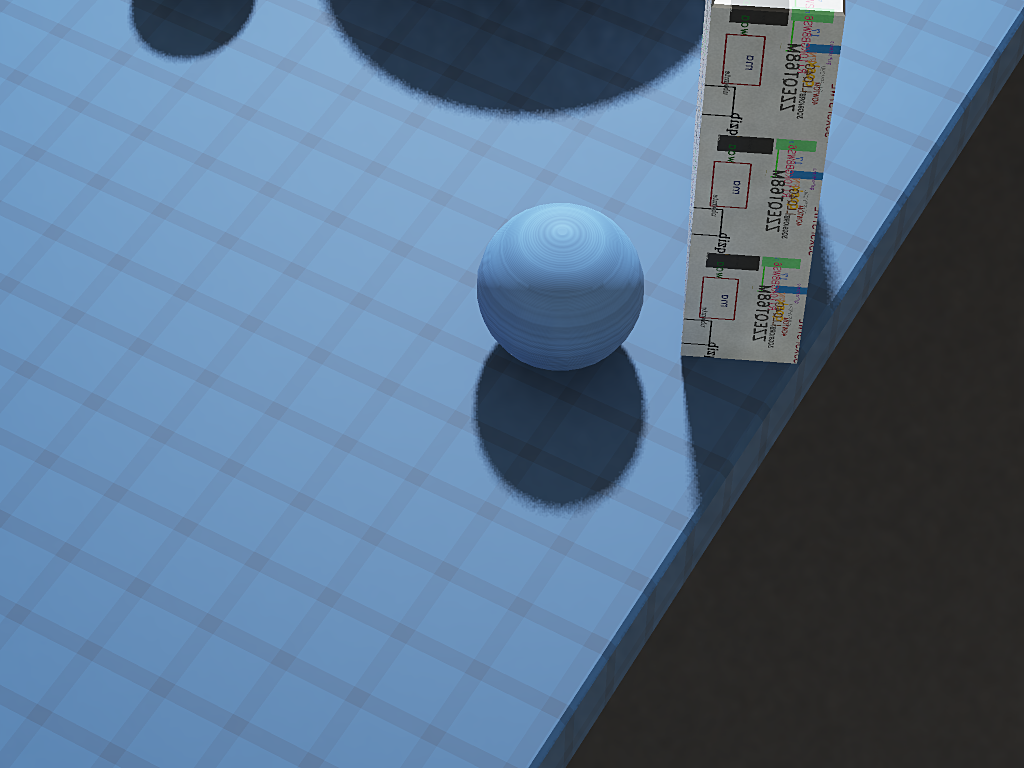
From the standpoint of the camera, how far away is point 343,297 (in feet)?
3.173

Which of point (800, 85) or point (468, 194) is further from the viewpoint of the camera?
point (468, 194)

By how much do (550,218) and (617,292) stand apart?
0.031m

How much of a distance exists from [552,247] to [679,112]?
12.7 cm

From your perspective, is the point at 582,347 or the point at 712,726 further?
the point at 712,726

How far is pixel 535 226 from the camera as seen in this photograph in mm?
919

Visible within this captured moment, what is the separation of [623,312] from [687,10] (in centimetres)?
17.1

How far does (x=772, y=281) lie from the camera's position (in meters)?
0.920

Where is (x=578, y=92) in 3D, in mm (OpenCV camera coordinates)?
(23, -101, 1024)

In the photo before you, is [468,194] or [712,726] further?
[712,726]

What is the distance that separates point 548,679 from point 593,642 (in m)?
0.019

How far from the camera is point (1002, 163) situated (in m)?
1.914

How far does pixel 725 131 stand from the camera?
868mm

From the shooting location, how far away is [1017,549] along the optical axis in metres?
1.729

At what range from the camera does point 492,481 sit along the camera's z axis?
923 millimetres

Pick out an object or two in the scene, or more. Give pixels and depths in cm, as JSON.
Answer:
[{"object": "ball", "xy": [560, 286], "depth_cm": 91.0}]

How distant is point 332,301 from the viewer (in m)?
0.966

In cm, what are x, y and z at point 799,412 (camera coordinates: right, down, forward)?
(17.3, 1.7, 178.9)
